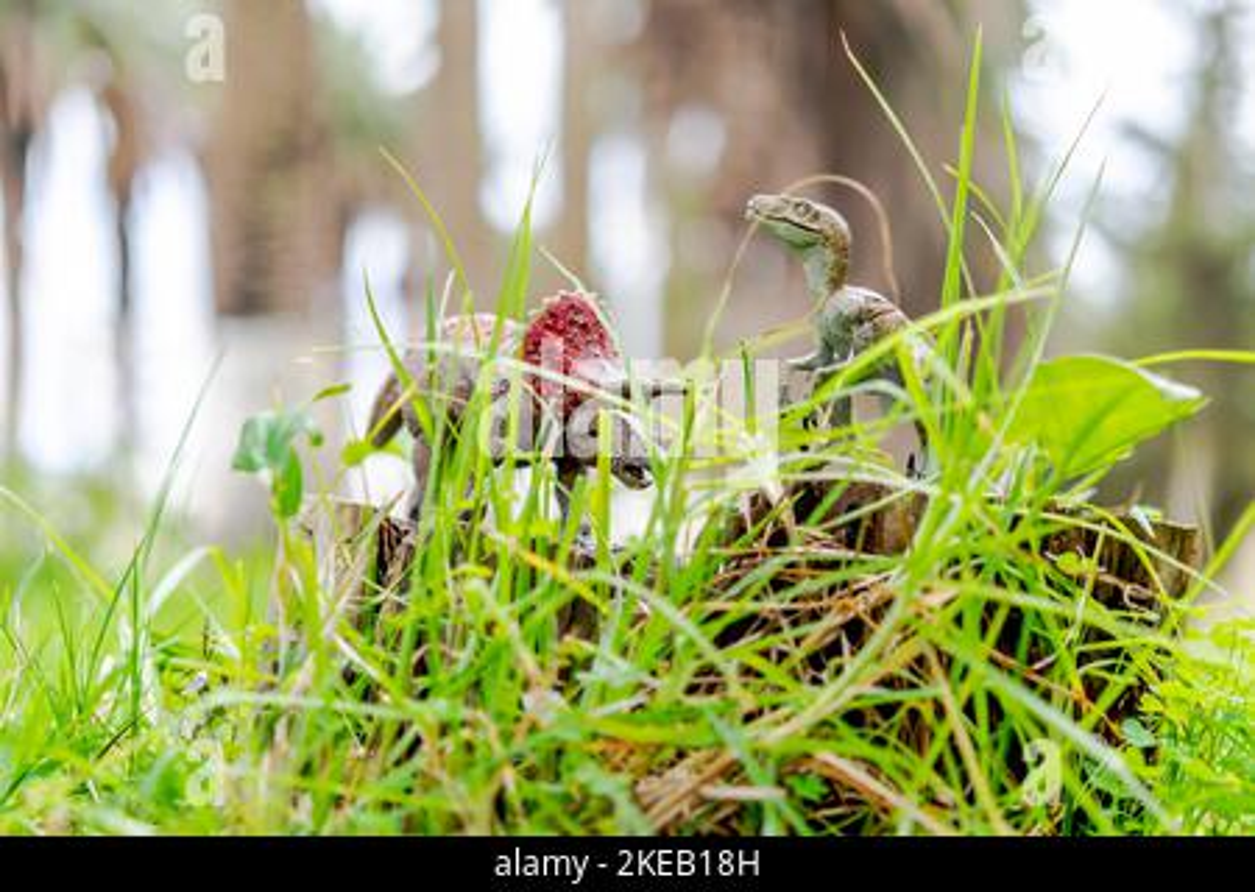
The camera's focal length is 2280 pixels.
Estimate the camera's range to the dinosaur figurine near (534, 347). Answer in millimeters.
About 998 mm from the camera.

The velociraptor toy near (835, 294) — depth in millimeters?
Looks like 977 mm.

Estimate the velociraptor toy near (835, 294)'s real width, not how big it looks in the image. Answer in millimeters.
Around 45 mm, I'd say.

